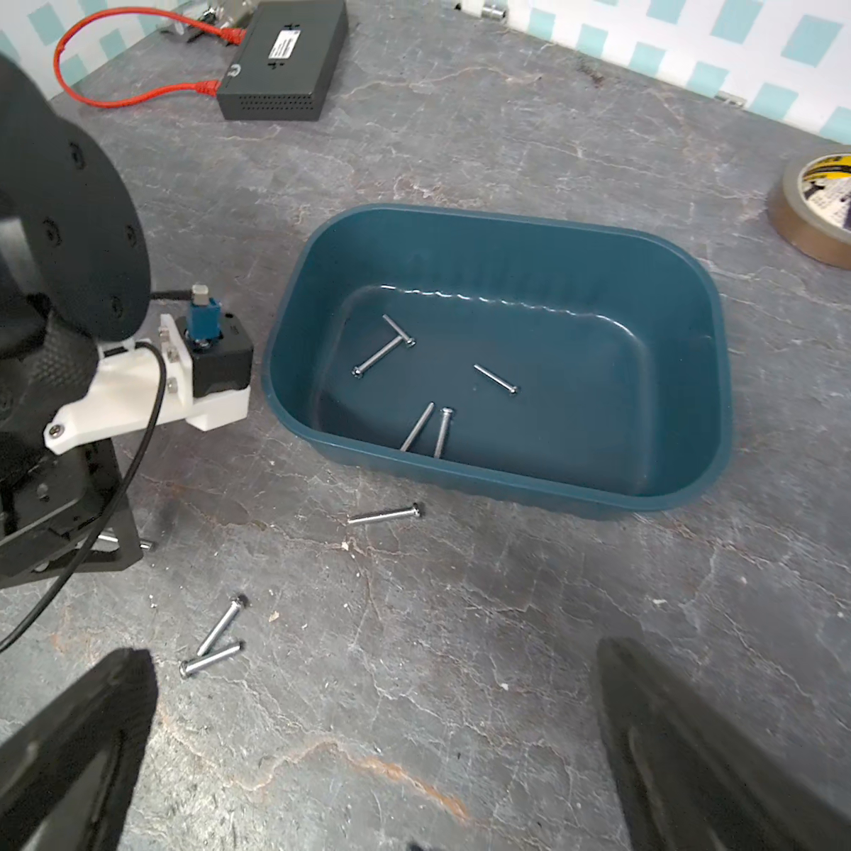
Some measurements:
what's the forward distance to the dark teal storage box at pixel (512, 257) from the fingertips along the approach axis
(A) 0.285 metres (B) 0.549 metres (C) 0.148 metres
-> A
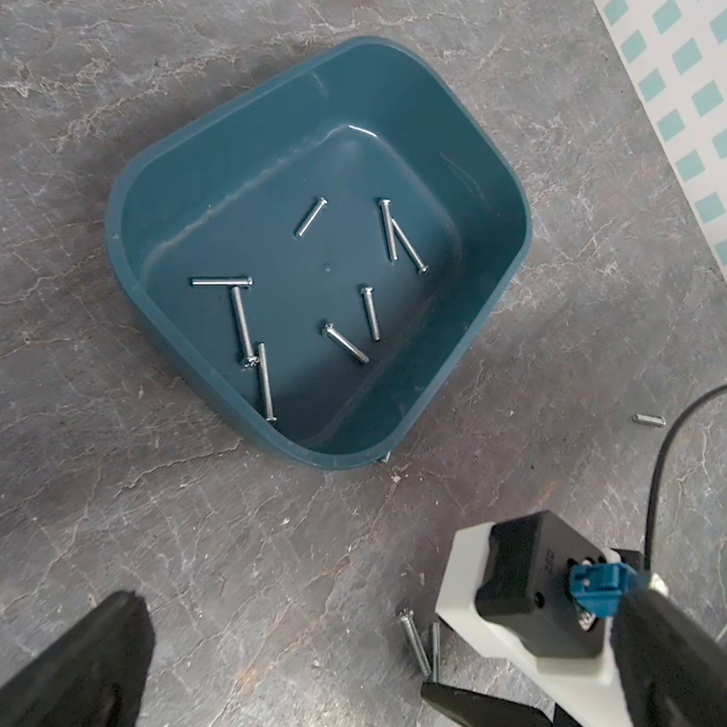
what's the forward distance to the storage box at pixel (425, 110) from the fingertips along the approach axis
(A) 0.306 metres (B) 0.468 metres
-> A
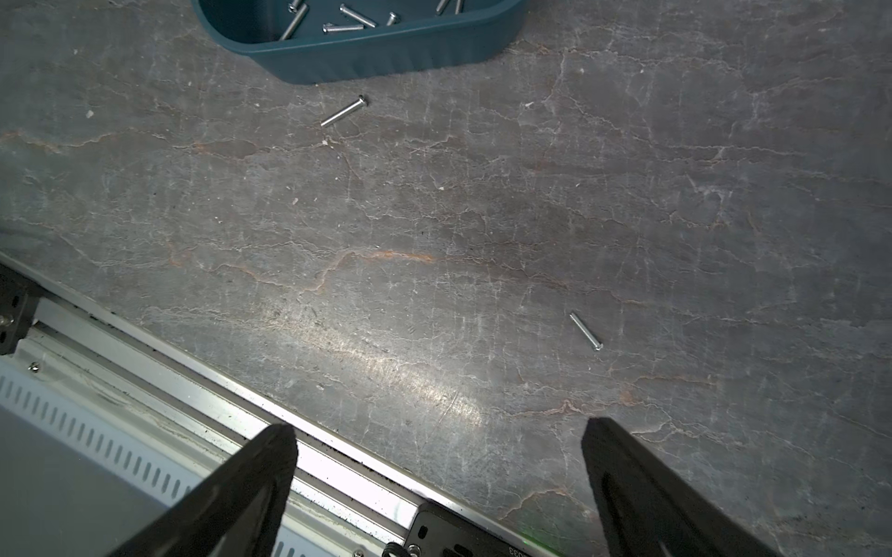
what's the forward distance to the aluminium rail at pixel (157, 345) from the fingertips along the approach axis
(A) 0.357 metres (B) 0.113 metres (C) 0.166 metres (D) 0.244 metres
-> C
